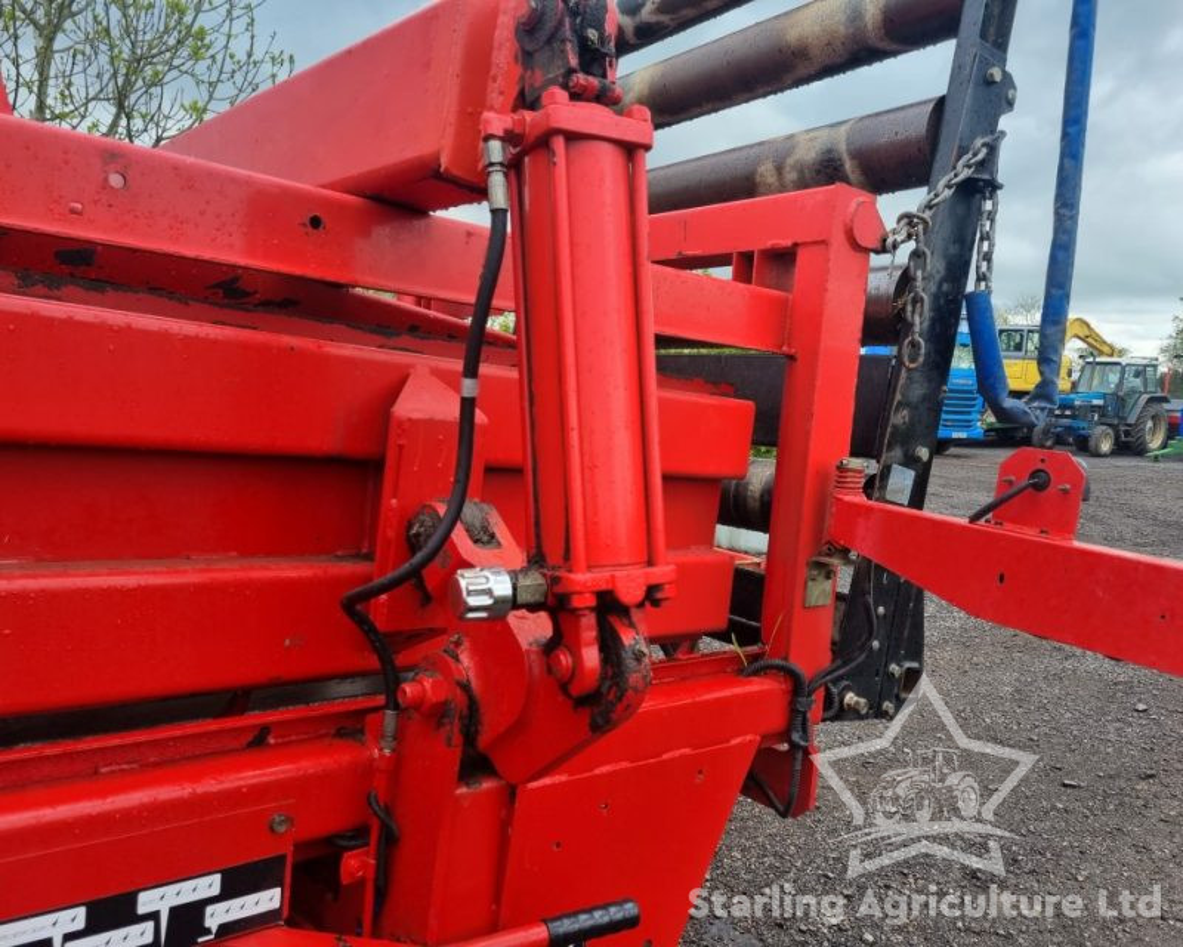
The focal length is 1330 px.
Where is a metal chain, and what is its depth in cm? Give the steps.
Location: (920, 247)
Opposite edges: (899, 360), (979, 138)
Span in pixels = √((979 − 899)² + (360 − 138)²) = 236 px
Actual span ≈ 29.7 cm
Depth = focal length × actual span ÷ span in pixels = 1330 × 29.7 ÷ 236 = 167.4 cm
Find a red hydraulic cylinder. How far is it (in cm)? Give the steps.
Location: (590, 346)
Opposite edges: (564, 93), (590, 600)
Span in pixels = √((590 − 564)² + (600 − 93)²) = 508 px
Actual span ≈ 47.4 cm
Depth = focal length × actual span ÷ span in pixels = 1330 × 47.4 ÷ 508 = 124.1 cm
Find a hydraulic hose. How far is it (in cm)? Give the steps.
Location: (462, 446)
Opposite edges: (386, 739), (502, 144)
Span in pixels = √((502 − 386)² + (739 − 144)²) = 606 px
Actual span ≈ 56.5 cm
Depth = focal length × actual span ÷ span in pixels = 1330 × 56.5 ÷ 606 = 124.0 cm
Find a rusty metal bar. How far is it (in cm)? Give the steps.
Location: (809, 162)
Opposite edges: (649, 191), (936, 132)
Span in pixels = √((936 − 649)² + (191 − 132)²) = 293 px
Actual span ≈ 41.9 cm
Depth = focal length × actual span ÷ span in pixels = 1330 × 41.9 ÷ 293 = 190.2 cm
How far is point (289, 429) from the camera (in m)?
1.306
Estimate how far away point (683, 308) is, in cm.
161.0
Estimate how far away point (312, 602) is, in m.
1.327
